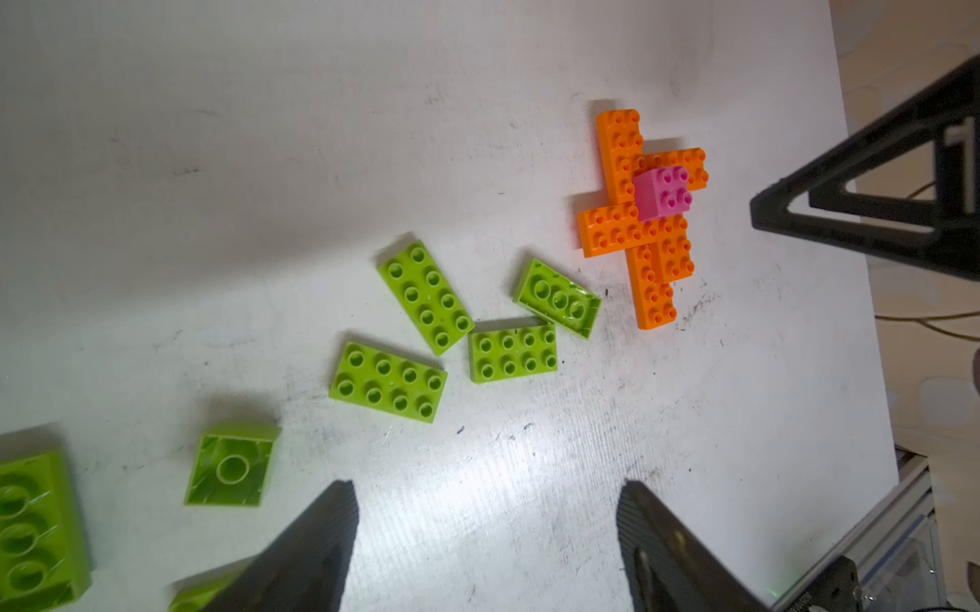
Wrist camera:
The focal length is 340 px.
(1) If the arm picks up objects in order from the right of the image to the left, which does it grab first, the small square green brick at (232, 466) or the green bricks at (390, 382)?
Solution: the green bricks
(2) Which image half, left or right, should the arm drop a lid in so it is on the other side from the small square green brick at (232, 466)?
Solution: right
